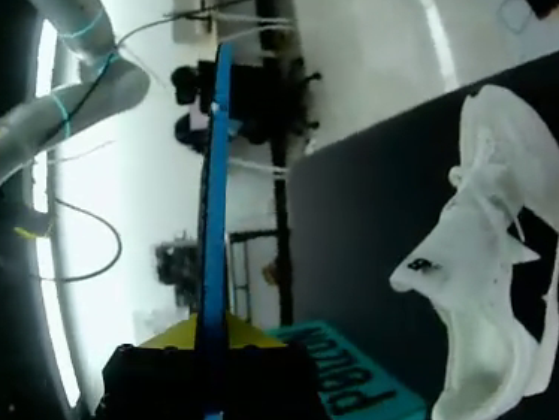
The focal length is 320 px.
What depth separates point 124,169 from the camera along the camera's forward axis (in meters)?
2.867

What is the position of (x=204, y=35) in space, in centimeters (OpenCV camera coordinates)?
(-73.8, -188.2, 295.1)

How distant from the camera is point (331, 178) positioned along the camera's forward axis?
0.663 meters

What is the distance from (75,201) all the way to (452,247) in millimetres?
3346

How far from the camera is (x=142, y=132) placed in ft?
9.518

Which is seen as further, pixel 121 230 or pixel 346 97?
pixel 121 230

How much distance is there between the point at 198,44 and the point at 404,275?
11.372 feet

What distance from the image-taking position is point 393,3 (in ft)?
4.336

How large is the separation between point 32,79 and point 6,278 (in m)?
2.015

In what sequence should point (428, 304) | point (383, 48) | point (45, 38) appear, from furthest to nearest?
point (45, 38) → point (383, 48) → point (428, 304)

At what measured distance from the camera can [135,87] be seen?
548 mm

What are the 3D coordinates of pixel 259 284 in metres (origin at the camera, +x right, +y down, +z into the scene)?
(-0.196, 0.784, 3.255)

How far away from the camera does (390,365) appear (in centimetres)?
45.2

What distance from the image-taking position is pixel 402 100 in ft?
4.750

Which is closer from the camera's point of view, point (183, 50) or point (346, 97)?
point (346, 97)

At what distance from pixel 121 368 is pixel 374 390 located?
0.453 m

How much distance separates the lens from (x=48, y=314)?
225.5 cm
